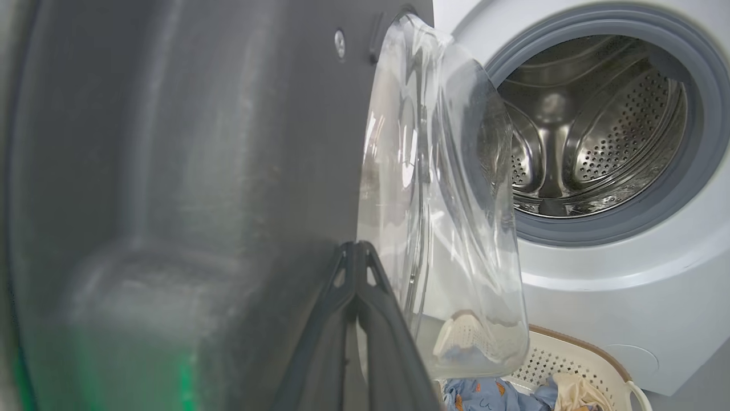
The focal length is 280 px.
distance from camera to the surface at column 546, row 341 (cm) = 48.3
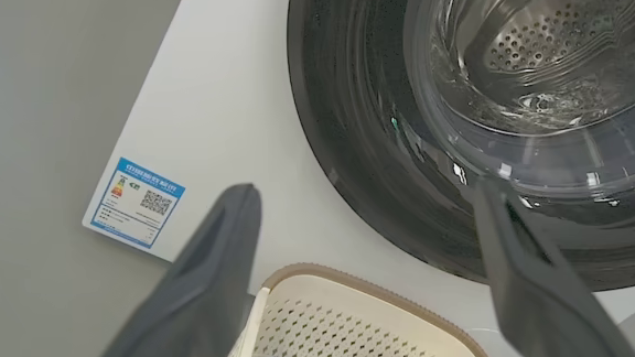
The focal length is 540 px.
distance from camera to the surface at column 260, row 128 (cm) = 47.3
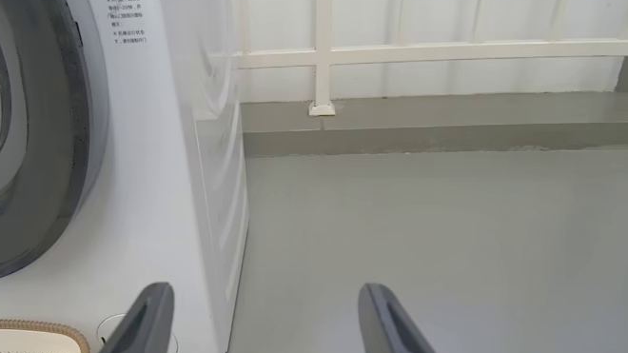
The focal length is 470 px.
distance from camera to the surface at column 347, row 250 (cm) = 86.7
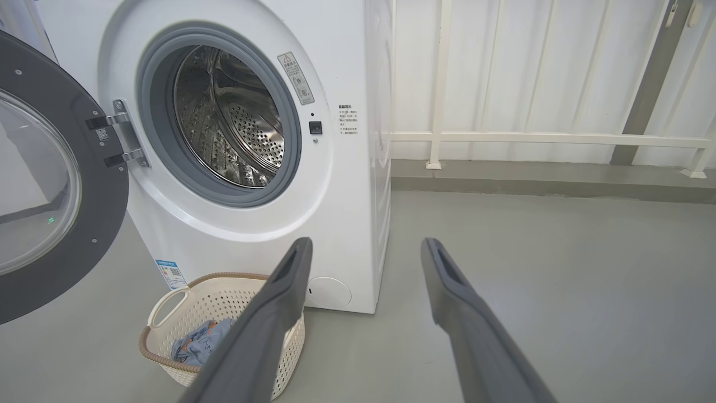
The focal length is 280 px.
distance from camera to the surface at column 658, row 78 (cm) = 95.7
